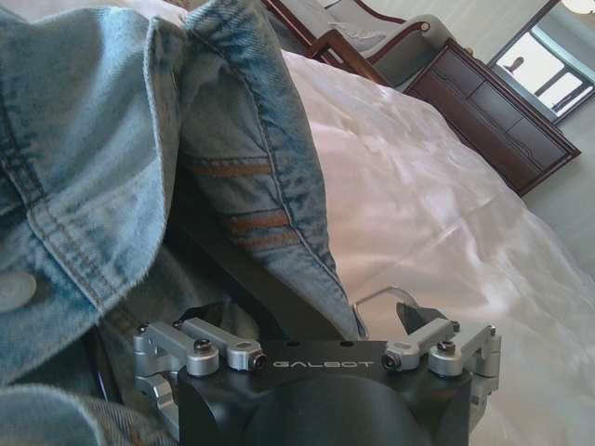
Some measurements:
more distant of the denim collar near (252, 139) / point (77, 225): the denim collar near (252, 139)
point (125, 218) range from camera: 6.4 inches
point (524, 191) depth estimate: 94.6 inches
